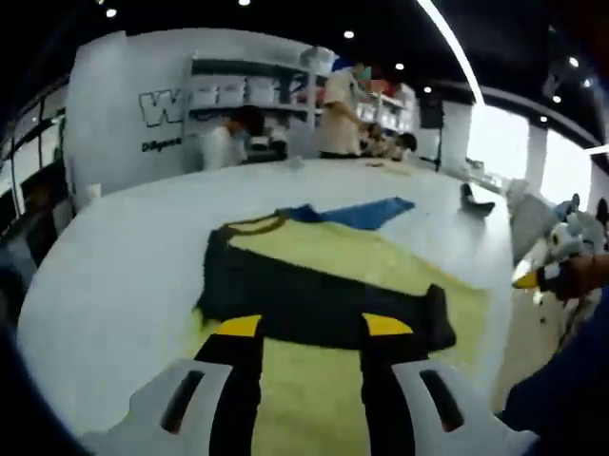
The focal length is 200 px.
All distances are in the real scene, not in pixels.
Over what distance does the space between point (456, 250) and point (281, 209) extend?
0.404 m

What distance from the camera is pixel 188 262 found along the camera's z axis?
279mm

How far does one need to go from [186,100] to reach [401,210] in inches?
82.48

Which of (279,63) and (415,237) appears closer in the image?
(415,237)

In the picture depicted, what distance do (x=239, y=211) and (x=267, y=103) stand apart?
2.056m

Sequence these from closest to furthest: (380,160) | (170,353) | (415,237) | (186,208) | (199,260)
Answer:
(170,353) < (199,260) < (415,237) < (186,208) < (380,160)

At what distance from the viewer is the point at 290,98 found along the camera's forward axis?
2.666 meters

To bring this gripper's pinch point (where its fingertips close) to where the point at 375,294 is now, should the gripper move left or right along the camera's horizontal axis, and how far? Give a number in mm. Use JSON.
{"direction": "right", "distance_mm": 88}

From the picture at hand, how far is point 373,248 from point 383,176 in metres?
0.752

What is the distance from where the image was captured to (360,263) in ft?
1.005

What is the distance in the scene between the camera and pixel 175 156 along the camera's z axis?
79.48 inches

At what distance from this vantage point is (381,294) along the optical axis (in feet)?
0.795

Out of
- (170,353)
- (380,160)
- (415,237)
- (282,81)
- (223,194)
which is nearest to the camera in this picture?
(170,353)

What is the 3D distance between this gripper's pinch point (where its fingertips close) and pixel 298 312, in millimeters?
99

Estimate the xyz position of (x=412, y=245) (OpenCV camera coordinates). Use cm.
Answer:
(20.6, 3.4, 36.7)

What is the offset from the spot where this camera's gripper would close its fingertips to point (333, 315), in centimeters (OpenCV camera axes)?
(2.9, 4.7, 8.6)

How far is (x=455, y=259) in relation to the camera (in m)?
0.324

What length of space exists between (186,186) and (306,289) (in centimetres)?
67.0

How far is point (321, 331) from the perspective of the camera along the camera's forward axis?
0.627 feet

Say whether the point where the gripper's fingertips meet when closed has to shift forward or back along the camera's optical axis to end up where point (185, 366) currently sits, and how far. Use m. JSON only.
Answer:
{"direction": "back", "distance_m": 0.071}

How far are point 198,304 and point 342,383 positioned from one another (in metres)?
0.171

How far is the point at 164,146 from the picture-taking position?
1879 millimetres

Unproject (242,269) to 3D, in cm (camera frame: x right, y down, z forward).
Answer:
(-9.5, 5.7, 27.1)

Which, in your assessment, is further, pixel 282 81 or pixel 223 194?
pixel 282 81

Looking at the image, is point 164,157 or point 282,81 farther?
point 282,81

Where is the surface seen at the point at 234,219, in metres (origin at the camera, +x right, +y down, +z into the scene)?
(-0.164, -0.019, 0.425)

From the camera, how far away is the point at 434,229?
444 millimetres
